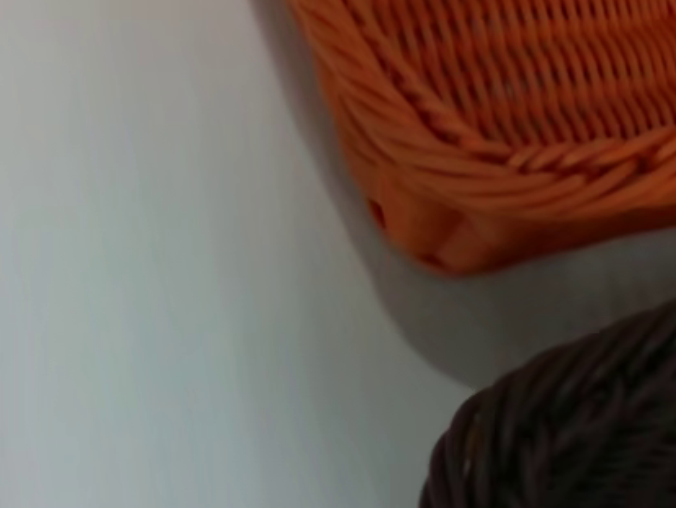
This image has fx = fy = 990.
Q: Along the optical axis, what's the offset from point (587, 216) to point (640, 232) (millimetres)?
A: 100 mm
Q: Point (111, 250) or point (208, 20): which one is farther away from the camera?
A: Point (208, 20)
Q: So is point (232, 487) further from the camera than 500 mm, would you say? Reply YES or NO.
A: NO
Q: How far off is point (394, 115) from whoever took this picture (millimetres)?
A: 192 mm
